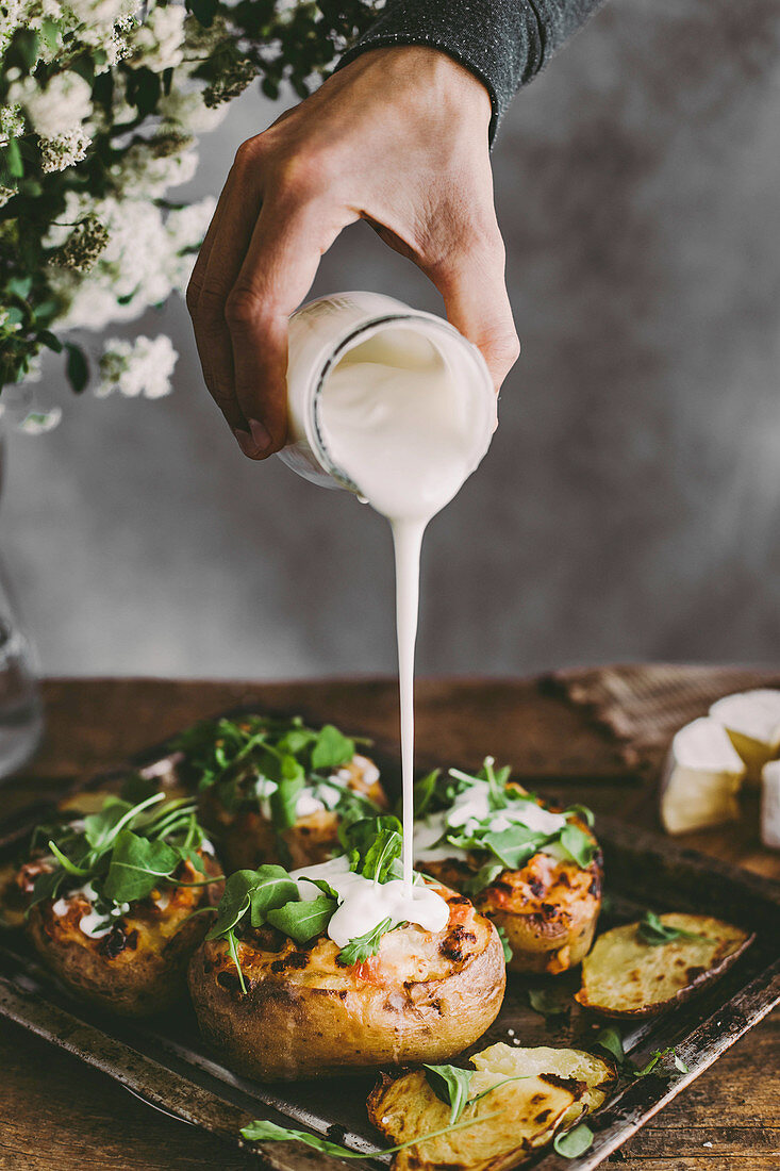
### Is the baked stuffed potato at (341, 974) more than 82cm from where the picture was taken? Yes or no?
no

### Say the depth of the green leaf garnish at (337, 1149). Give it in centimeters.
49cm

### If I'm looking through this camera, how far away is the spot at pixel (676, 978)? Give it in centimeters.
56cm

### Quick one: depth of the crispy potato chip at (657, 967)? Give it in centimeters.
57cm

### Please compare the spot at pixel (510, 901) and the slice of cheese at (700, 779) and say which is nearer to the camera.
the spot at pixel (510, 901)

